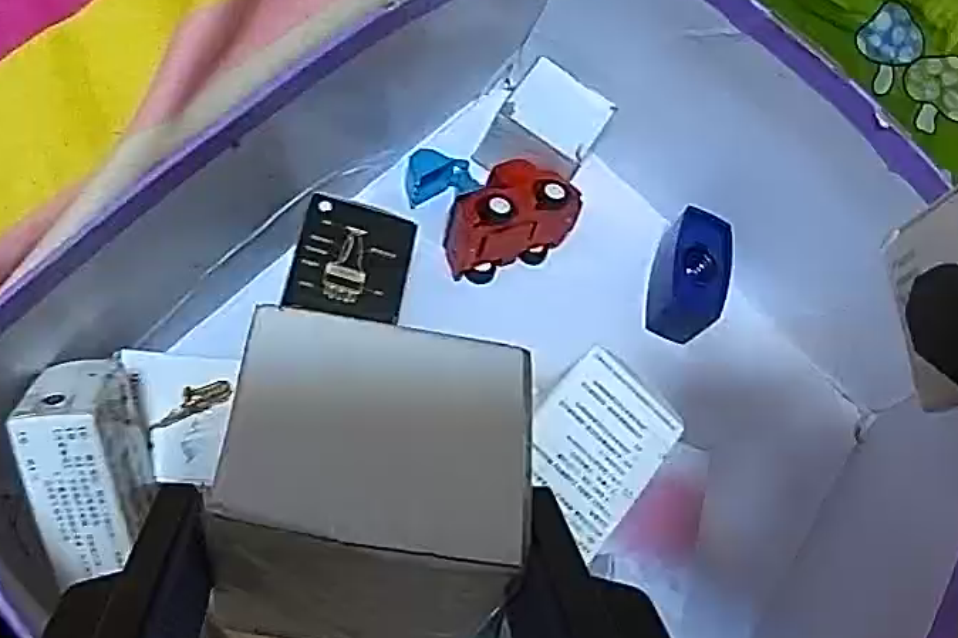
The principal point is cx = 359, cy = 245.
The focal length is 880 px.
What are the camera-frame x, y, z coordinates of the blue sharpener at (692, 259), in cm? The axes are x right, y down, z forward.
14.0, -0.7, 33.8
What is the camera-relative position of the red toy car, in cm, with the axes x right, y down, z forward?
6.5, -2.5, 31.9
